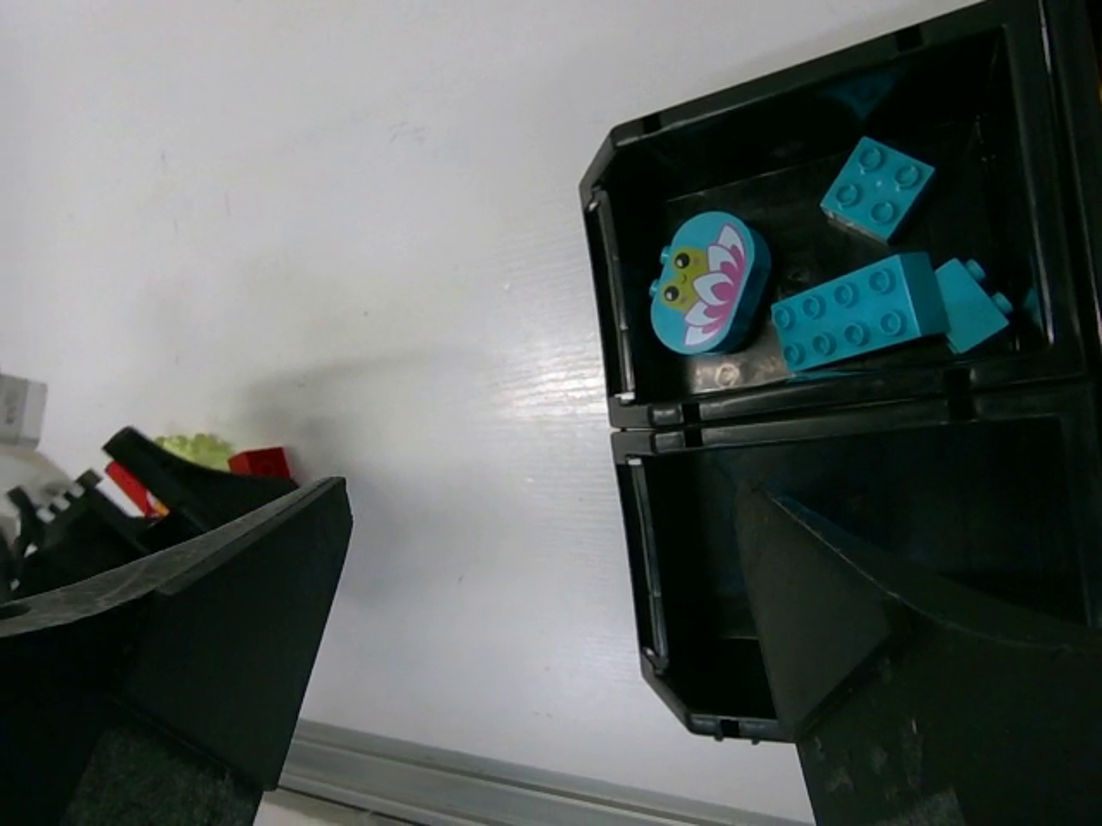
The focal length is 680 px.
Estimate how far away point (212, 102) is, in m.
0.495
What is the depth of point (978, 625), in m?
0.071
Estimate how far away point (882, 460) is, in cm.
29.5
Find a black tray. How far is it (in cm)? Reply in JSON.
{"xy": [958, 90], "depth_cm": 24.2}
